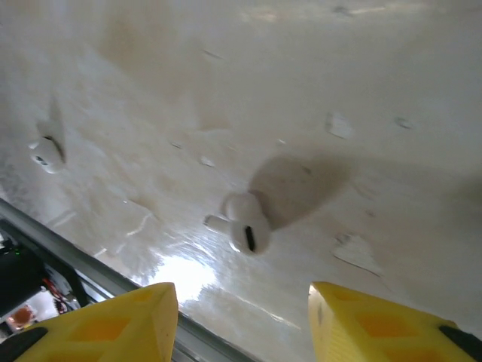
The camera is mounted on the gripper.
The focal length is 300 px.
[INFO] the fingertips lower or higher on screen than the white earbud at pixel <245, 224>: Lower.
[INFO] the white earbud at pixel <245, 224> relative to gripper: 0 centimetres right, 1 centimetre up and 2 centimetres forward.
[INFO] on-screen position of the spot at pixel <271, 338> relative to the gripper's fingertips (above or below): Below.
